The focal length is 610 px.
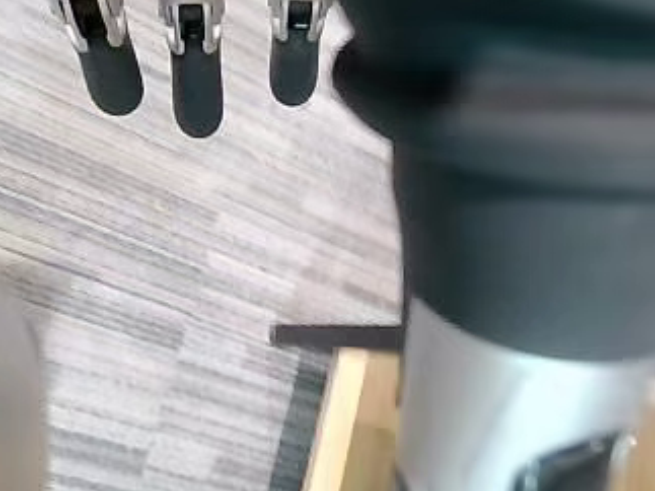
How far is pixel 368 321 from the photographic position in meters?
0.75

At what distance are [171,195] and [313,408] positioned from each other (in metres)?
0.28

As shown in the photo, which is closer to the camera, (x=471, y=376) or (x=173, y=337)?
(x=471, y=376)

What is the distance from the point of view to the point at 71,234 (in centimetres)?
55.9

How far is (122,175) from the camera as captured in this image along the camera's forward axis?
0.59 meters

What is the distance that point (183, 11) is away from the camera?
0.14 meters

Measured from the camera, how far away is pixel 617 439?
0.251 feet

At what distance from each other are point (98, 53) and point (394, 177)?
0.10 metres

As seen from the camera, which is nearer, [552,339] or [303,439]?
[552,339]

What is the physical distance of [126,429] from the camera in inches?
22.58

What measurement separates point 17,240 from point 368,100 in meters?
0.55

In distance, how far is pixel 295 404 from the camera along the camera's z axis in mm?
681

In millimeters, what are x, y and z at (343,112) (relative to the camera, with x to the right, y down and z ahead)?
(19, -163, 755)

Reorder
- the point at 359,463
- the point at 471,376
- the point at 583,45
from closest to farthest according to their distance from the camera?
the point at 583,45, the point at 471,376, the point at 359,463

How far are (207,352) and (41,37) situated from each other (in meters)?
0.36

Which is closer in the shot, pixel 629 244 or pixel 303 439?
pixel 629 244

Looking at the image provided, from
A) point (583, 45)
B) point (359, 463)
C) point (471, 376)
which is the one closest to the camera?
point (583, 45)

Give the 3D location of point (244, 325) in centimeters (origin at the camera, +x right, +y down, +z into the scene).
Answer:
(-8.9, 8.5, 65.5)

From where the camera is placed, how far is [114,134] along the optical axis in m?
0.59

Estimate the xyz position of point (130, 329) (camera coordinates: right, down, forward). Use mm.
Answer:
(-193, 83, 585)

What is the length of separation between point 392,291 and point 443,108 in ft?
2.35

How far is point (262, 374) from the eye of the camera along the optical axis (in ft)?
2.17

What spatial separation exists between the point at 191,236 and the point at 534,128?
1.940 feet
